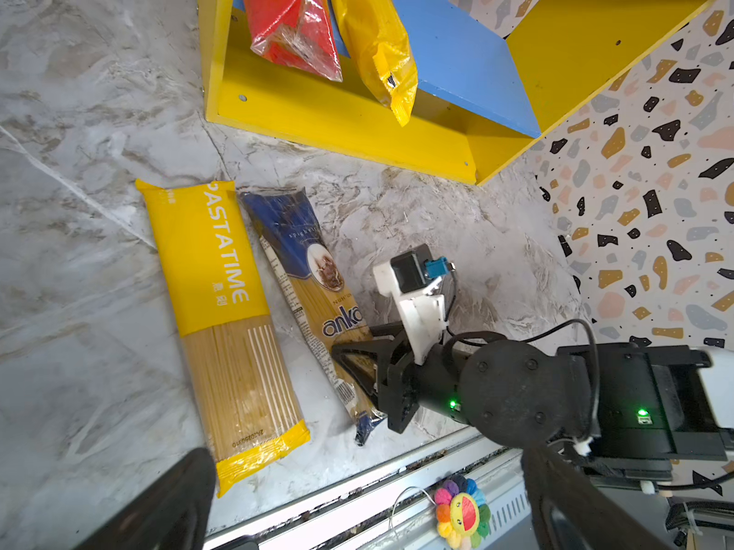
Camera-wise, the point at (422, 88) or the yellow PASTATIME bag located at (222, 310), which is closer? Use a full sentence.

Looking at the point at (422, 88) and the yellow PASTATIME bag located at (222, 310), what sits nearer the lens is the yellow PASTATIME bag located at (222, 310).

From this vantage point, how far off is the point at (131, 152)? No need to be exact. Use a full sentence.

The estimated depth of the point at (131, 152) from the camera is 326 mm.

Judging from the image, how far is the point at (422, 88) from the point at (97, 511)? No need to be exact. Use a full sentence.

As the crow flies, the point at (422, 88) to the point at (97, 511) is 497 mm.

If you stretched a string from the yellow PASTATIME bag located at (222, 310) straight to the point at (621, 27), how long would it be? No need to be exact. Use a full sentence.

The yellow PASTATIME bag located at (222, 310) and the point at (621, 27) are 621 mm apart.

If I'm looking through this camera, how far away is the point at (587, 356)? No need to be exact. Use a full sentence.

The point at (587, 356) lies at roughly 223 mm from the camera.

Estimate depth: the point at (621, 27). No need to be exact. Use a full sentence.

The point at (621, 27) is at a depth of 440 mm.

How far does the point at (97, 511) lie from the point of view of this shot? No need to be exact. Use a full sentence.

The distance between the camera and the point at (97, 511) comes out to 223 mm.

